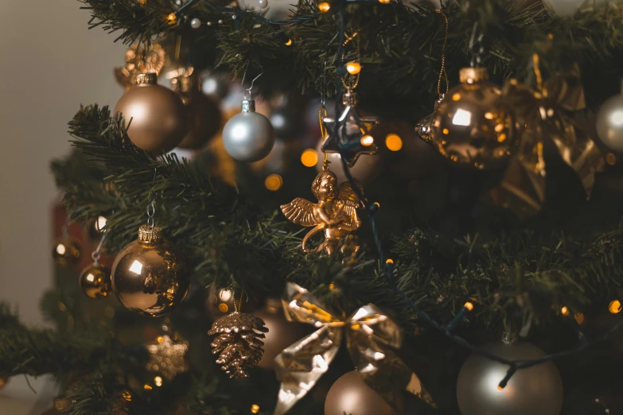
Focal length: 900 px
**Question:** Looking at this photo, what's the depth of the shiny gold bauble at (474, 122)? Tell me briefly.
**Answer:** About 22.1 inches from the camera.

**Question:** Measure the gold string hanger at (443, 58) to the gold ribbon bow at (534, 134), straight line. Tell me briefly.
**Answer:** About 4.1 inches, straight-line.

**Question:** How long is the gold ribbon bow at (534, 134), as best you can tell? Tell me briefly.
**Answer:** Probably 3.9 inches.

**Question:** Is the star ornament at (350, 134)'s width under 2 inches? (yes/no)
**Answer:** yes

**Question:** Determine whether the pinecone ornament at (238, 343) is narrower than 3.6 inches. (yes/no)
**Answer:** yes

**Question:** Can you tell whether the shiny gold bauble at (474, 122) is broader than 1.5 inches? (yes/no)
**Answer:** yes

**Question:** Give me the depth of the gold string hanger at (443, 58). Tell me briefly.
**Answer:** The depth is 25.0 inches.

